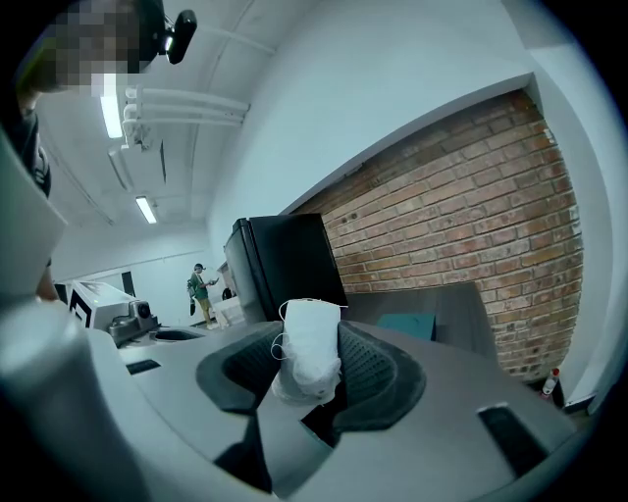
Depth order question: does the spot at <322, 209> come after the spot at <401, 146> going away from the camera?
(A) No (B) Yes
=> B
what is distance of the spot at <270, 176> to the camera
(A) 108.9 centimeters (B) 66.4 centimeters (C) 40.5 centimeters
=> A
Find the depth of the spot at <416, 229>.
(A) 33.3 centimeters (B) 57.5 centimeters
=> B
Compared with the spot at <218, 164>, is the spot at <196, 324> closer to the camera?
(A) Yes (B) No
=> B
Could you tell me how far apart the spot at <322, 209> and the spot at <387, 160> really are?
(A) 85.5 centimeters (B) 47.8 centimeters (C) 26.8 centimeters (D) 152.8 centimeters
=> B
